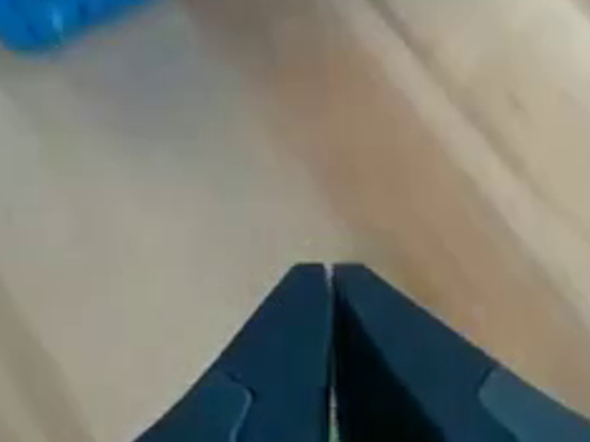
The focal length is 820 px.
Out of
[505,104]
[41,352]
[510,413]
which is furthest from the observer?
[505,104]

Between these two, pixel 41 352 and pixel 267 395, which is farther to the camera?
pixel 41 352

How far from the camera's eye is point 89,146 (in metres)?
0.211

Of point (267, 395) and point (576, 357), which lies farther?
point (576, 357)

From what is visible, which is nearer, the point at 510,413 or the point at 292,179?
the point at 510,413

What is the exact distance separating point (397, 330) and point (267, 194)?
12.6 cm

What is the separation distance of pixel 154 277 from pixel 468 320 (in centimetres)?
7.7

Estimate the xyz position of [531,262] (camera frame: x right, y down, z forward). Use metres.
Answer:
(0.058, 0.010, 0.205)

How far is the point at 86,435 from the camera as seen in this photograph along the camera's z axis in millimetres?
192

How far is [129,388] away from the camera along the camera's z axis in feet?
0.639

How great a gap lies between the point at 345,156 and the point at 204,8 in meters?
0.058

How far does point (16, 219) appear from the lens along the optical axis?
0.673 ft

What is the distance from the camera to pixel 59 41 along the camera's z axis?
218mm

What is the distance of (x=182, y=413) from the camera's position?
67mm

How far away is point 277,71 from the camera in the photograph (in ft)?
0.715

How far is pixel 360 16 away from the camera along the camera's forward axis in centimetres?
22.3

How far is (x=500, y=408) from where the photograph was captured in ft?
0.226

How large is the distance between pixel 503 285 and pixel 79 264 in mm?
105

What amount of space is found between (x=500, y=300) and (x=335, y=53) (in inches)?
3.04

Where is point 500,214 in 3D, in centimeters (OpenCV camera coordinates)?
(5.2, -0.2, 20.8)

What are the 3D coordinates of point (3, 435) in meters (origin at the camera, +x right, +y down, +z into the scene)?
(-0.068, 0.050, 0.191)

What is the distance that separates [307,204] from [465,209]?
40 mm

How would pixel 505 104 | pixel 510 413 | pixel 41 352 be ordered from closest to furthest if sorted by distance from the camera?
pixel 510 413 → pixel 41 352 → pixel 505 104
